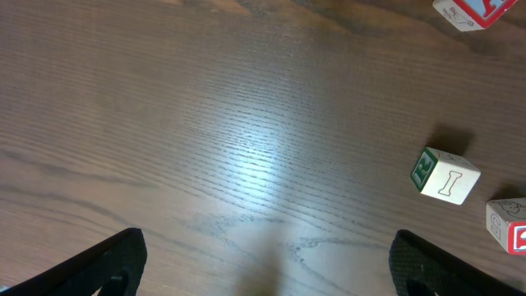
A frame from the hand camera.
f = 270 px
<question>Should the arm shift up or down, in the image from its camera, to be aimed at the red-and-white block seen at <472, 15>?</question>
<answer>up</answer>
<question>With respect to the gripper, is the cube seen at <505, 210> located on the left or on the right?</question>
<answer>right</answer>
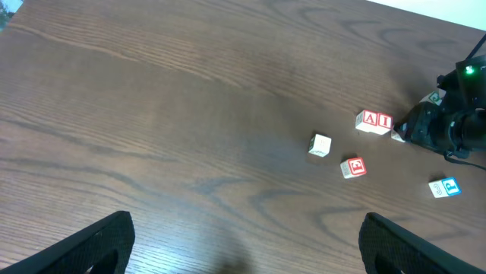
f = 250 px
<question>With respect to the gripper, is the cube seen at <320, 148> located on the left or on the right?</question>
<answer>right</answer>
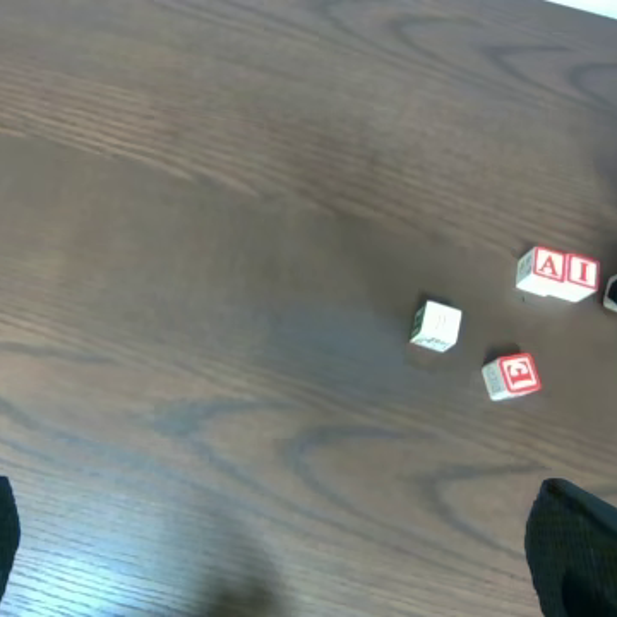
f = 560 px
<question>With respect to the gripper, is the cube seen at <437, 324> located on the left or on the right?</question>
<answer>right</answer>
